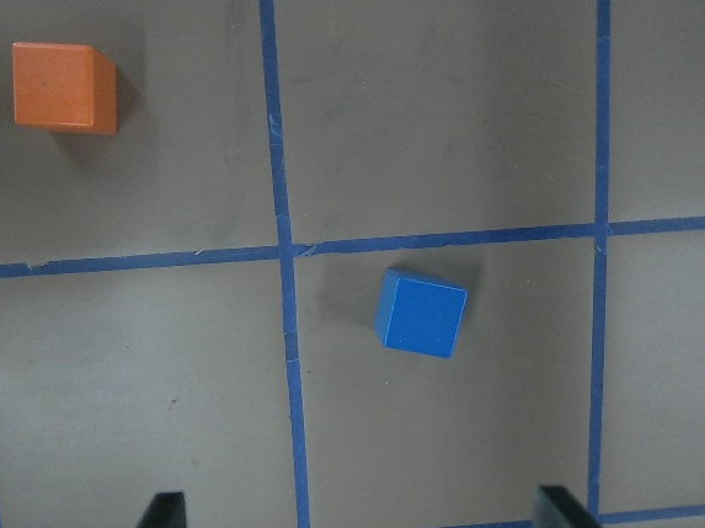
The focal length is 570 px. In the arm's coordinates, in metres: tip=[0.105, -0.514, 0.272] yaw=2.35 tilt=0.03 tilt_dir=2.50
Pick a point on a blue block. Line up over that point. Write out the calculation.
Blue block: at (422, 307)
Going straight down, the gripper lands at: (319, 333)
Gap right in the image ≈ 0.068 m
Gap up in the image ≈ 0.024 m
Image right, in the arm's axes = (cos(yaw), sin(yaw)) = (cos(2.35), sin(2.35)) = (-0.703, 0.711)
Image up, in the arm's axes = (-sin(yaw), cos(yaw)) = (-0.711, -0.703)
Move = gap right × image right + gap up × image up = 0.068 × (-0.703, 0.711) + 0.024 × (-0.711, -0.703) = (-0.065, 0.031) m
Goal = tip + move = (0.105, -0.514) + (-0.065, 0.031) = (0.040, -0.483) m
Length of the move = √((-0.065)² + 0.031²) = 0.072 m
Lined up to begin with (within 0.02 m)? 0.072 ≥ 0.02, so no
